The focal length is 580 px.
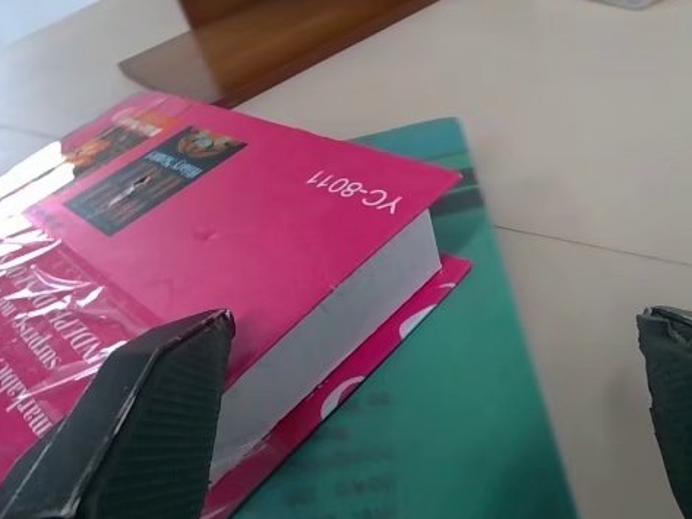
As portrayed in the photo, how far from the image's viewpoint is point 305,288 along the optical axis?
0.12 meters

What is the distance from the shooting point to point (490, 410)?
117mm

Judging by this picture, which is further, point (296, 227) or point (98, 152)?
point (98, 152)

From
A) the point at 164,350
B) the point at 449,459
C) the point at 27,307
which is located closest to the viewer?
the point at 164,350

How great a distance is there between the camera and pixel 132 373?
0.236ft

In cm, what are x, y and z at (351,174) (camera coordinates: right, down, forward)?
(0.2, -2.0, 14.0)

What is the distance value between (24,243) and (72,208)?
16mm

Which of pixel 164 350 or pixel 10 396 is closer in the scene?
pixel 164 350

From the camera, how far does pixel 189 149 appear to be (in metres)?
0.18

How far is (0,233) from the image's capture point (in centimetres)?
17.6

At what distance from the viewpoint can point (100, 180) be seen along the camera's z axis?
18.4 cm

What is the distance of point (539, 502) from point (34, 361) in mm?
106

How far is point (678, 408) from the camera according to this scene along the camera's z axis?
82mm

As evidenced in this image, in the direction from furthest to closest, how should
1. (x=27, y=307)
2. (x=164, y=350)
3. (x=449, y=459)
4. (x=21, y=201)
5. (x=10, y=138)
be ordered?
1. (x=10, y=138)
2. (x=21, y=201)
3. (x=27, y=307)
4. (x=449, y=459)
5. (x=164, y=350)

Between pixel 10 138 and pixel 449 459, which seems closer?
pixel 449 459

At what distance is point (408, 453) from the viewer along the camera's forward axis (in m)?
0.11

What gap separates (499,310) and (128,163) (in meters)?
0.12

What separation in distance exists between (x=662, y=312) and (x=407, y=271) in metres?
0.06

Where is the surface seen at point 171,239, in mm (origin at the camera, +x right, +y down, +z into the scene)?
(-42, -5, 144)

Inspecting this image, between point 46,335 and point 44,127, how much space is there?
0.33 metres

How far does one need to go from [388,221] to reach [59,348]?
75 mm

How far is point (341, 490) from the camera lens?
0.11 m

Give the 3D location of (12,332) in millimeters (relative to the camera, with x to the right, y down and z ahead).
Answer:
(-76, 17, 136)
